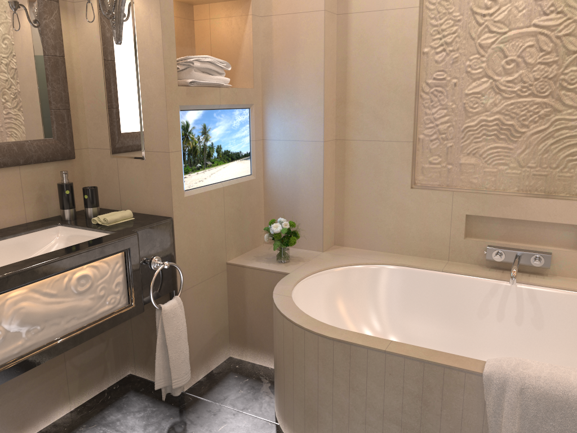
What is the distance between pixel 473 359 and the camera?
160cm

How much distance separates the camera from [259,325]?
2561 mm

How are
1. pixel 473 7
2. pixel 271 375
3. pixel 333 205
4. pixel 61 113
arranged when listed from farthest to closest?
pixel 333 205 > pixel 271 375 > pixel 473 7 > pixel 61 113

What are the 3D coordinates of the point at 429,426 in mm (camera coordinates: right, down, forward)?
(461, 688, 1638)

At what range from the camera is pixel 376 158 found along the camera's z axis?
104 inches

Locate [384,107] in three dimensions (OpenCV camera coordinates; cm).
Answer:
(49, -56, 256)

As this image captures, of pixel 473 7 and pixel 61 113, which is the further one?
pixel 473 7

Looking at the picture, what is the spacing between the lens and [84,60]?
2247 mm

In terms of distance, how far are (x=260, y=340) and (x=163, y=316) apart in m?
0.68

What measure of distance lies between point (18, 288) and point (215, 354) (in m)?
1.23

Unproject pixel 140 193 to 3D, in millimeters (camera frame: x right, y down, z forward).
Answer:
(-666, -103, 2249)

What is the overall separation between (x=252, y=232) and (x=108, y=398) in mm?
1087

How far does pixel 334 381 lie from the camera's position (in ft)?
5.86

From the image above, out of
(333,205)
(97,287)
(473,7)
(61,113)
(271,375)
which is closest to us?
(97,287)

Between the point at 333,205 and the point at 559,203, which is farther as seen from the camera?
the point at 333,205

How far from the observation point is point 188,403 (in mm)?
2281

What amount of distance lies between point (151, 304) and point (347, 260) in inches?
39.4

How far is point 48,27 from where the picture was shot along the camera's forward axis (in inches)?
81.4

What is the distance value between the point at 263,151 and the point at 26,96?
1201mm

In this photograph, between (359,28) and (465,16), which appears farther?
(359,28)

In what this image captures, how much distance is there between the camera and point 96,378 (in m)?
2.35

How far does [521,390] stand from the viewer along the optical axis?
1.43m

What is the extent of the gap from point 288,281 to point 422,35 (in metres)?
1.35
